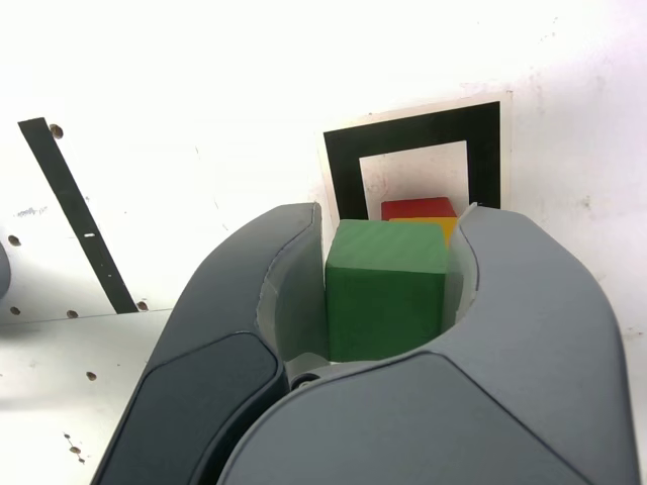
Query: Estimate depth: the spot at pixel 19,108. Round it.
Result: 24cm.
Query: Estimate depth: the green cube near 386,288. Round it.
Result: 11cm.
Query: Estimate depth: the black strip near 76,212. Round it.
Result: 27cm.
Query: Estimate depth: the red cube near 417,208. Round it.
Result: 23cm.
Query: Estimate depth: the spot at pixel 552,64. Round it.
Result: 20cm.
